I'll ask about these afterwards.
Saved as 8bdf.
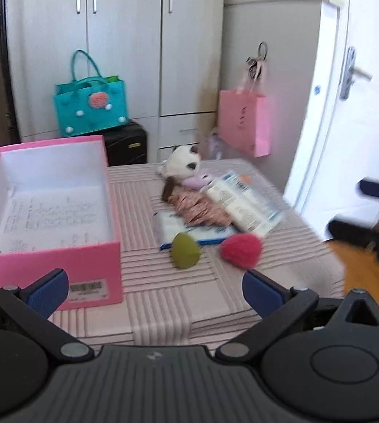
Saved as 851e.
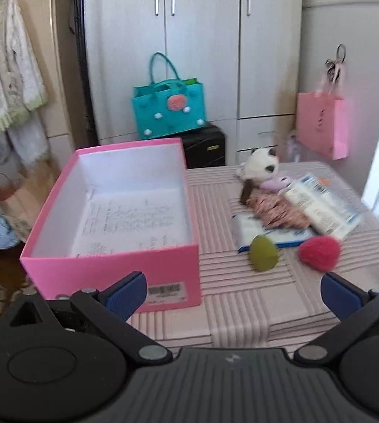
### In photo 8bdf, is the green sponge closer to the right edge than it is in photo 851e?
no

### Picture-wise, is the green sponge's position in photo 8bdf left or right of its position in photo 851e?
left

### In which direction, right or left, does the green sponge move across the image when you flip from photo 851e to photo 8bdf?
left

